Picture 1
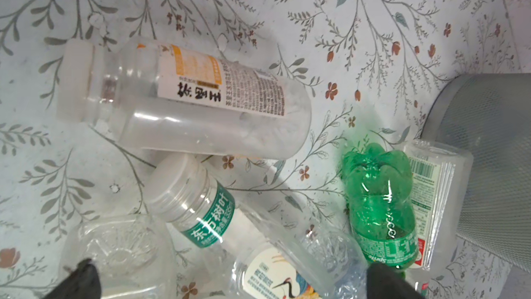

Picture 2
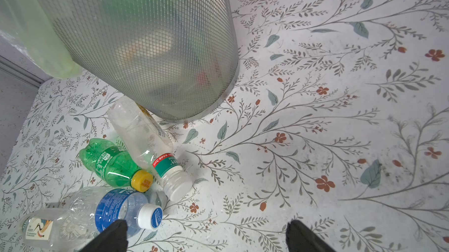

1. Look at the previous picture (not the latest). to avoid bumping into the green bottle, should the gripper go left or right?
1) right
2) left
2
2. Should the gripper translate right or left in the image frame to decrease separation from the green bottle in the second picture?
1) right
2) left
2
